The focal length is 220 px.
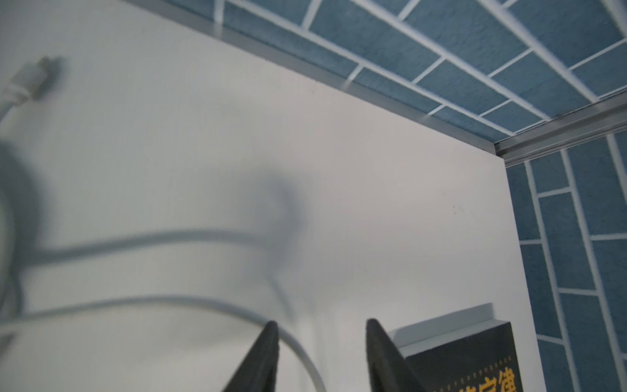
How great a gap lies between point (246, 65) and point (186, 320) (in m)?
0.162

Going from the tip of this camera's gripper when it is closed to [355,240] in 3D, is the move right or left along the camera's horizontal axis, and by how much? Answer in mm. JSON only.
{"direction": "right", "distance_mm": 32}

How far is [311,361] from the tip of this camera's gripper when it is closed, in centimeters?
6.3

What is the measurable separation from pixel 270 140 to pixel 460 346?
0.229 meters

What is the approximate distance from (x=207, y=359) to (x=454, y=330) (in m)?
0.216

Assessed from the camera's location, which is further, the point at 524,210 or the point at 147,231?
the point at 524,210

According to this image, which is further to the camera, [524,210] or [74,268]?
[524,210]

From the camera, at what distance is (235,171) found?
14.4 centimetres

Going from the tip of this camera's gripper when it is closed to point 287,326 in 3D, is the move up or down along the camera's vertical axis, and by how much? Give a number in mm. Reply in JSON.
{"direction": "down", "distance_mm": 23}

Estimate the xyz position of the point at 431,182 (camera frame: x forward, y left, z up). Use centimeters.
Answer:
(23.9, -12.6, 1.9)

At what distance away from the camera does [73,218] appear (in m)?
0.104

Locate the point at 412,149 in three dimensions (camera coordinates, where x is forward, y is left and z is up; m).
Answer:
(0.236, -0.104, 0.052)

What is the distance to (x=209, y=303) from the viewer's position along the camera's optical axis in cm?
12.1

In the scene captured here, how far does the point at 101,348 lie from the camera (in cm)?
9.9

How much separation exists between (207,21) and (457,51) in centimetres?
21.2

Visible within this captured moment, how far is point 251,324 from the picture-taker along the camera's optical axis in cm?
12.9

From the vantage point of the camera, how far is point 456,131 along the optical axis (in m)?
0.296

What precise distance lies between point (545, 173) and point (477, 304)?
22.8 cm

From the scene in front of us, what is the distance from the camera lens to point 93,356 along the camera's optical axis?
0.319ft

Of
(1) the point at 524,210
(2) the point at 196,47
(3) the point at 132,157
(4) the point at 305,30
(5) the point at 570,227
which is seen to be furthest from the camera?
(1) the point at 524,210

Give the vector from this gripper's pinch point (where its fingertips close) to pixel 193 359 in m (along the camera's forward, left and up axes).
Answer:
(0.018, 0.064, -0.025)

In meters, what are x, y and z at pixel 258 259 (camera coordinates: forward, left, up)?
(0.139, 0.036, -0.034)

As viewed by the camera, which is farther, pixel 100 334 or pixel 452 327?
pixel 452 327

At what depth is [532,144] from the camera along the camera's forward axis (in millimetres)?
317

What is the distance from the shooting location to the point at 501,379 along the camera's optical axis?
8.04 inches

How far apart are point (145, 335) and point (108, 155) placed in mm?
88

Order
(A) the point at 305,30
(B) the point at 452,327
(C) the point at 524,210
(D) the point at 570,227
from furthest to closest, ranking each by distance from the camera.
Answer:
1. (C) the point at 524,210
2. (D) the point at 570,227
3. (B) the point at 452,327
4. (A) the point at 305,30
